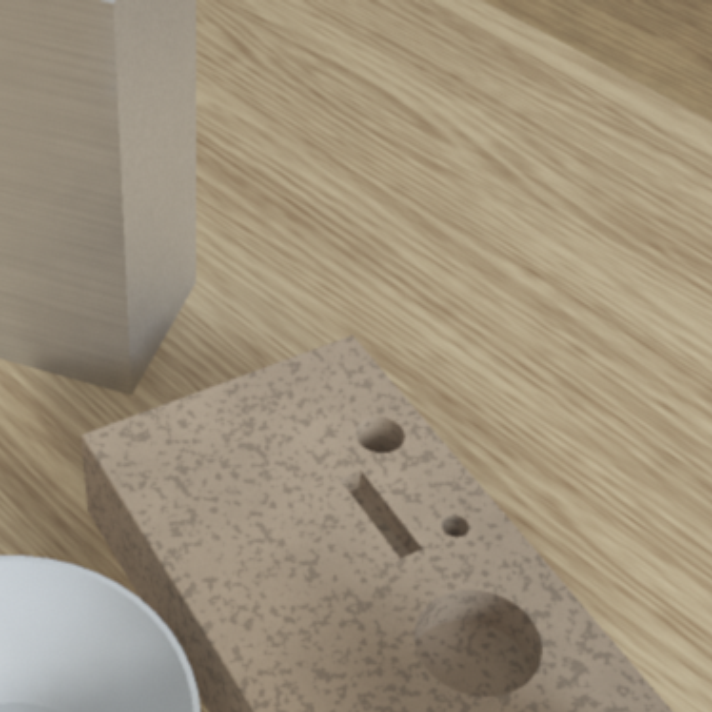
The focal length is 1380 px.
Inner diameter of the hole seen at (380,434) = 17 millimetres
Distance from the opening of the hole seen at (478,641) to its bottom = 17 millimetres
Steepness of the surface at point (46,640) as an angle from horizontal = 54 deg
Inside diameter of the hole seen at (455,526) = 9 millimetres
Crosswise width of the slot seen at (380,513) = 9 millimetres
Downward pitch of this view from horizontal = 44 deg
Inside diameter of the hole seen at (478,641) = 40 millimetres
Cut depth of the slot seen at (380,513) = 10 millimetres
